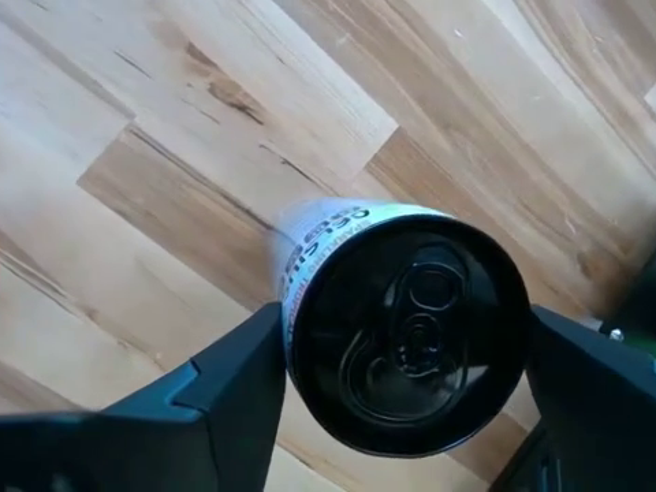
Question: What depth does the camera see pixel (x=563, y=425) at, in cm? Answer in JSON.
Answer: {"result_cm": 8.1}

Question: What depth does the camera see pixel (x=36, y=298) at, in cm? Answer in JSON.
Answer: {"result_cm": 22.5}

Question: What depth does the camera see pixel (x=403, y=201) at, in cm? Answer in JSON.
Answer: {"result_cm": 24.8}

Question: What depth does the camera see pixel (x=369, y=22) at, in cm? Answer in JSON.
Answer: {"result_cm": 23.3}

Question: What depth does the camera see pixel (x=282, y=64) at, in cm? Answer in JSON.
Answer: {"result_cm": 22.9}

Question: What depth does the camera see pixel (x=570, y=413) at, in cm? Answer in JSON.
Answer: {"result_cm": 7.8}

